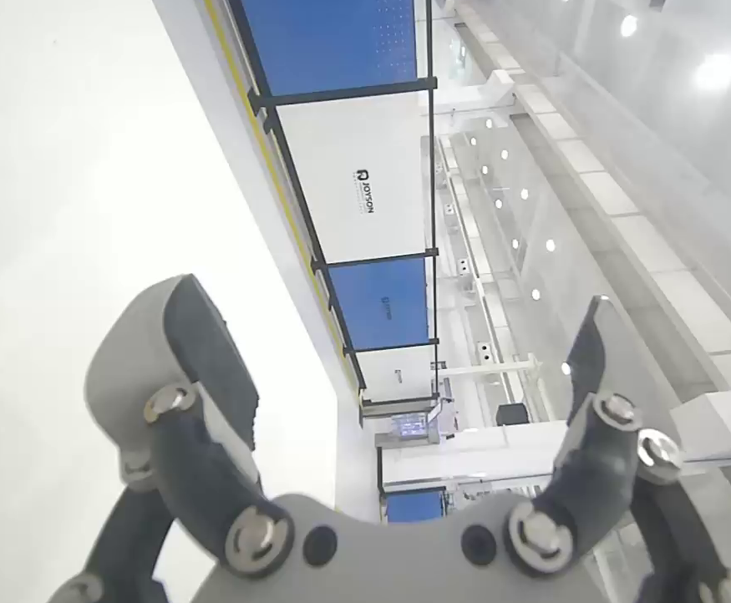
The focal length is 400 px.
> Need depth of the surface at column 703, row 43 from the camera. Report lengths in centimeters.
about 269 centimeters
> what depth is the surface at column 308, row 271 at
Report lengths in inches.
about 114 inches
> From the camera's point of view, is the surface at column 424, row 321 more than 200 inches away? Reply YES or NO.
NO
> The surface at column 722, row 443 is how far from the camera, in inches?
about 98 inches
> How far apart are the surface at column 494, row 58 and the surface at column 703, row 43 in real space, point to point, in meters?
about 3.42 meters
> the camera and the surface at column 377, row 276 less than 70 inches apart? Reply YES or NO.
NO
